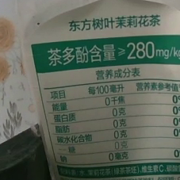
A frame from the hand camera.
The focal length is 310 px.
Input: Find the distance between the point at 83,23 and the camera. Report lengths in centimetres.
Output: 7.4 cm
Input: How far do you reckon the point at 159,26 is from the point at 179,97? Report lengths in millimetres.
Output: 19 mm
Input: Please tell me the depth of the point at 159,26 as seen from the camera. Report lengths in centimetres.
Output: 7.2 cm
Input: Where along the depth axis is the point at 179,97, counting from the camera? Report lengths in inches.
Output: 3.0 in
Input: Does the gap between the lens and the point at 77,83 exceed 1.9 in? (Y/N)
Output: Y
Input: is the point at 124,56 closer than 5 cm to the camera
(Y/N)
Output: N
